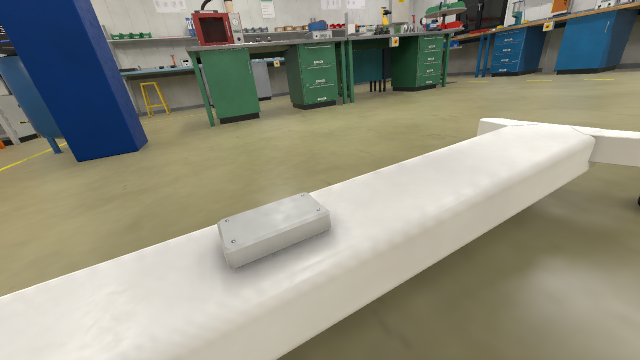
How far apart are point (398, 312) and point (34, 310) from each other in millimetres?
560

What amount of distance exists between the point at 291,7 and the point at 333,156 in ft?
20.014

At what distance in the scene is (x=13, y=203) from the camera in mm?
1280

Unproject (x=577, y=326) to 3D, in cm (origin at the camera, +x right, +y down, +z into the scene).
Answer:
(46.4, 26.4, 42.8)

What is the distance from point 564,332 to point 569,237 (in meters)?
0.326

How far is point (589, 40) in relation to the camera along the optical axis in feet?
11.793

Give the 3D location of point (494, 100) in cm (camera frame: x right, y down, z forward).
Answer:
(185.6, -84.6, 252.6)

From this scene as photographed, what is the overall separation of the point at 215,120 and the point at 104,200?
2477 mm

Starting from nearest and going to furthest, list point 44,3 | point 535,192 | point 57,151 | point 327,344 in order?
point 327,344
point 535,192
point 44,3
point 57,151

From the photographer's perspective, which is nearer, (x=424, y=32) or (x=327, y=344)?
(x=327, y=344)

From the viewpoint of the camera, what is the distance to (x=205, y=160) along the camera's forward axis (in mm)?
1635

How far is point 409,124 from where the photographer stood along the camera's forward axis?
6.412 ft

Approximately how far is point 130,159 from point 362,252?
2214 millimetres

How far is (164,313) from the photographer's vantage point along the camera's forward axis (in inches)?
10.58

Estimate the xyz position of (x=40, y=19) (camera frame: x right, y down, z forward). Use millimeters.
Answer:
(-1921, -1103, 1632)

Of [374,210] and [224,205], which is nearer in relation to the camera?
[374,210]

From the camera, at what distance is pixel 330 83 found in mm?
3335

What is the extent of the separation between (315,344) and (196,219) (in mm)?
683

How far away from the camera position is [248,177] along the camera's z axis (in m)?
1.261

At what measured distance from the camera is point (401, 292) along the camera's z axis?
1.738ft

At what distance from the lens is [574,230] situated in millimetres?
648

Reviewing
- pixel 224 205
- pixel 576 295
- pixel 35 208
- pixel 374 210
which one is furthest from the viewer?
pixel 35 208

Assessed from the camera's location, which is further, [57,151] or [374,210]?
[57,151]
